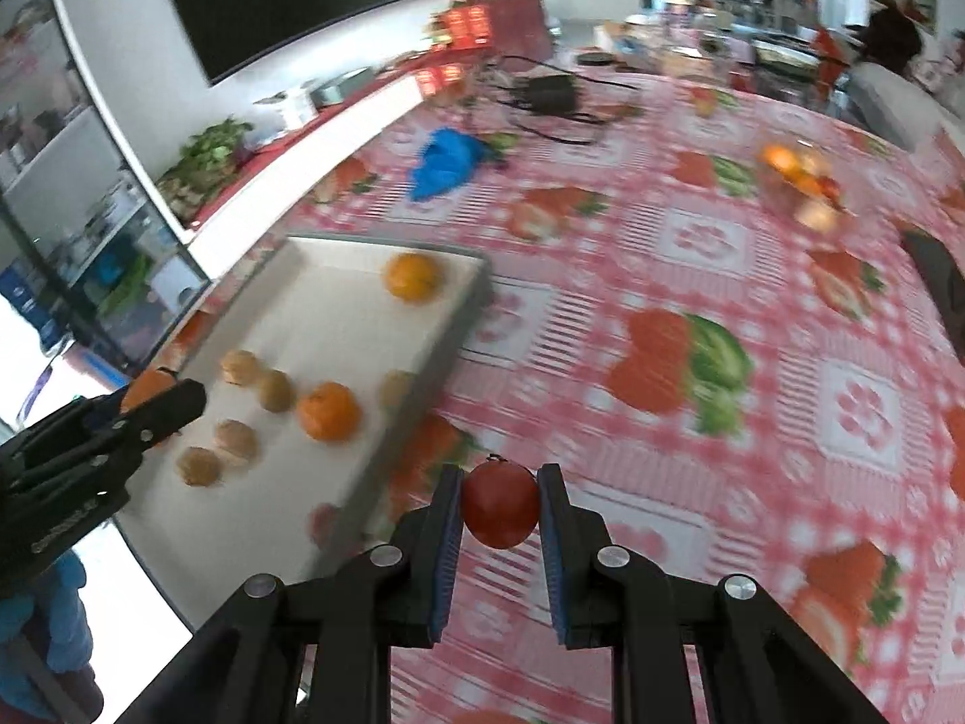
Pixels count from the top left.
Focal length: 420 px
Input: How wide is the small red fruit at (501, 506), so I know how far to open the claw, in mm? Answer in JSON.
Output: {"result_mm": 23}
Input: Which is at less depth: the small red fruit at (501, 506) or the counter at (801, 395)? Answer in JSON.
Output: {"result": "small red fruit"}
